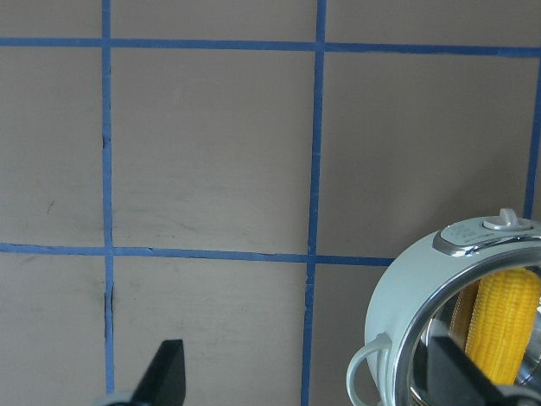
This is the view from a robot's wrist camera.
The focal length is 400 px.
Give the depth of the spot at pixel <1, 378> relative to the camera. 50.1 cm
Distance, the spot at pixel <1, 378> to the spot at pixel <58, 215>? 22.5 cm
What's the 3D distance the spot at pixel <457, 88> to the spot at pixel <524, 146>? 9.9 cm
Camera distance of the spot at pixel <524, 146>? 43.9 cm
Estimate, in the real 3D scene, the distance from the spot at pixel <213, 139> to the spot at pixel <187, 152>. 3.3 cm
Guess how far the spot at pixel <187, 152> is from the lens. 45.8 cm
The spot at pixel <59, 185> — depth? 47.0 cm
